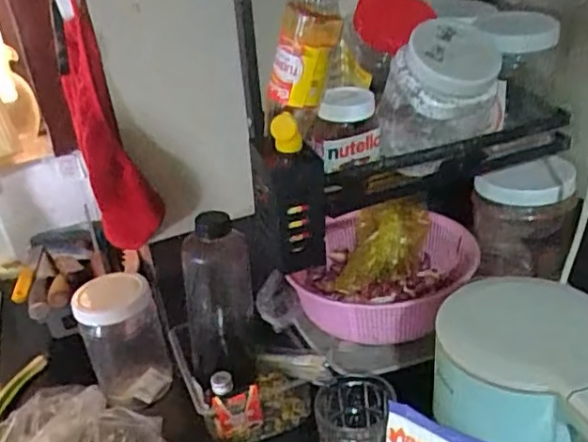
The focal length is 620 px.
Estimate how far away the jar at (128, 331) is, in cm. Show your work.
Endpoints: (102, 275), (146, 406)
Real size ≈ 17.4 cm
Size in the image = √((146 − 102)² + (406 − 275)²) = 138 px
Distance = focal length × real size ÷ size in the image = 620 × 17.4 ÷ 138 = 78.2 cm
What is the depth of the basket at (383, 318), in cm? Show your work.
Endpoints: (285, 277), (472, 277)
Real size ≈ 21.7 cm
Size in the image = 472 − 285 = 187 px
Distance = focal length × real size ÷ size in the image = 620 × 21.7 ÷ 187 = 71.9 cm
